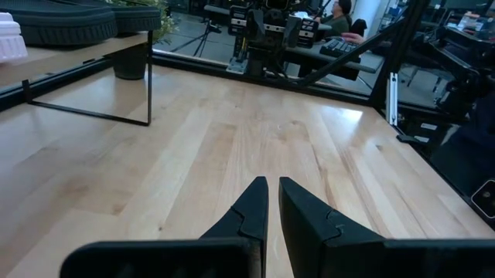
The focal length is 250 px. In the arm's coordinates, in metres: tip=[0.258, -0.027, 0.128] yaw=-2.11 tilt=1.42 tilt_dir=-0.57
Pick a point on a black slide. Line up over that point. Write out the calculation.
Black slide: at (57, 24)
Spot straight below the gripper: below the image
Offset right in the image: about -0.175 m
Offset up in the image: about 0.135 m
Image right, in the arm's axes = (cos(yaw), sin(yaw)) = (cos(-2.11), sin(-2.11)) = (-0.513, -0.858)
Image up, in the arm's axes = (-sin(yaw), cos(yaw)) = (0.858, -0.513)
Move = offset right * image right + offset up * image up = -0.175 * (-0.513, -0.858) + 0.135 * (0.858, -0.513) = (0.206, 0.081) m
Target = tip + move = (0.258, -0.027) + (0.206, 0.081) = (0.464, 0.054) m
Distance to move = sqrt(0.206^2 + 0.081^2) = 0.221 m
Lined up to begin with (within 0.02 m)? 0.221 >= 0.02, so no
